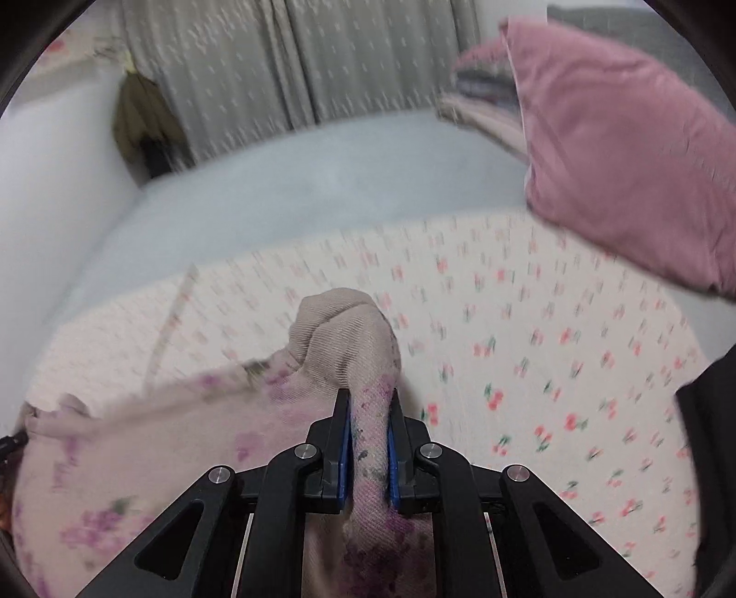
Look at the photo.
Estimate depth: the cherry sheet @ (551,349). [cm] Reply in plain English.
Measured from the camera, the cherry sheet @ (551,349) is 19.4 centimeters away.

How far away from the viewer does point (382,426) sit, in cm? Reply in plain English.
In camera coordinates, point (382,426) has a depth of 9.0 centimeters.

